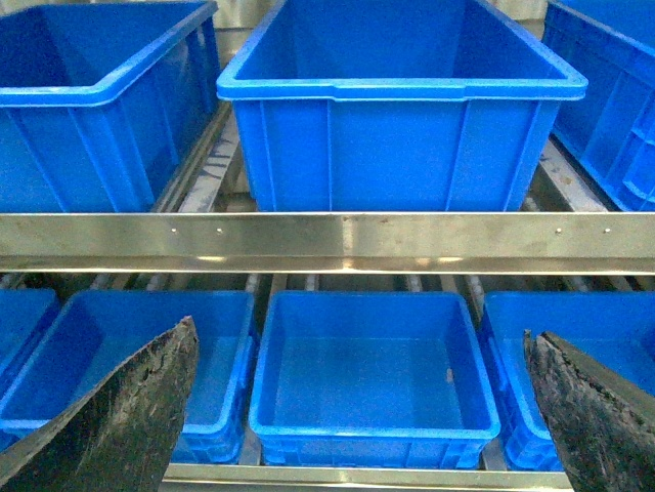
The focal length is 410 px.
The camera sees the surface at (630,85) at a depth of 50 cm.
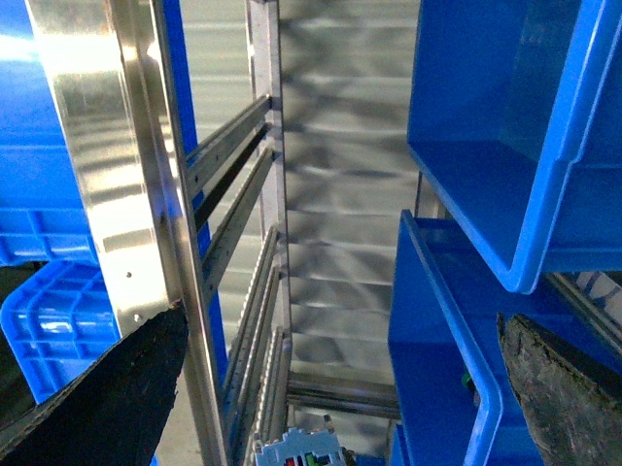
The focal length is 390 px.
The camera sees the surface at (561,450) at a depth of 8 cm.
